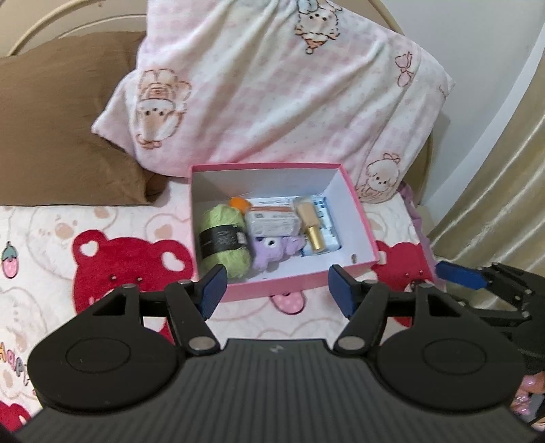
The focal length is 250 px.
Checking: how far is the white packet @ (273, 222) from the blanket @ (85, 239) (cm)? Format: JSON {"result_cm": 35.5}
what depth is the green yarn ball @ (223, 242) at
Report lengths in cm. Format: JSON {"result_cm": 37.4}
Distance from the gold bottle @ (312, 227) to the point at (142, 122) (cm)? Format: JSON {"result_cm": 34.8}
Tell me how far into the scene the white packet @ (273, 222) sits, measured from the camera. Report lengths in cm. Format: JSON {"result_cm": 42.2}
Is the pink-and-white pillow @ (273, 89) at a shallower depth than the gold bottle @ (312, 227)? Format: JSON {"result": true}
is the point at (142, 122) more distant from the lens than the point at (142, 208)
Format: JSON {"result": false}
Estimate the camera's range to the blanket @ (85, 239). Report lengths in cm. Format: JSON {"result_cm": 37.5}
